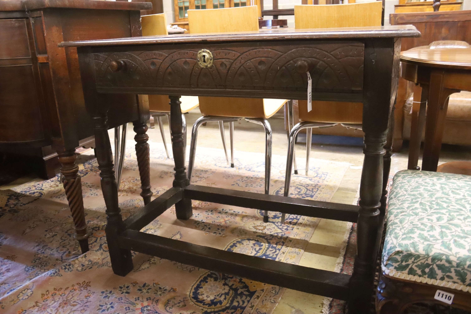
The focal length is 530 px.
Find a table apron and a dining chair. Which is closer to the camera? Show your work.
Table apron: at (234, 68), depth ≈ 130.1 cm
Dining chair: at (231, 103), depth ≈ 193.1 cm
Compare the depths: 130.1 < 193.1
Answer: table apron
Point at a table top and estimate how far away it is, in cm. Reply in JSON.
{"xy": [261, 36], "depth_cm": 122.6}
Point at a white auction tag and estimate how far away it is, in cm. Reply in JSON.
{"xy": [309, 92], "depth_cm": 123.3}
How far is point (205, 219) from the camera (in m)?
1.957
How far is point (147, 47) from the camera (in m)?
1.375
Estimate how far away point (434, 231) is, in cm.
114.2
